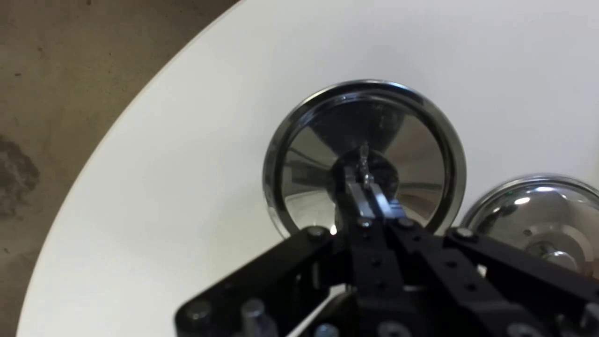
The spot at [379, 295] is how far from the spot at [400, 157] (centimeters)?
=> 11.2 centimeters
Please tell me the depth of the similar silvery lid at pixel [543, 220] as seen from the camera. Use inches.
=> 8.0 inches
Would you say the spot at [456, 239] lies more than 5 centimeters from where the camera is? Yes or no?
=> yes
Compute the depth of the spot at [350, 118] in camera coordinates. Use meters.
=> 0.182 meters
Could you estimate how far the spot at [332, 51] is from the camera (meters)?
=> 0.211 meters
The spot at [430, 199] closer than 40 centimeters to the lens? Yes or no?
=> yes
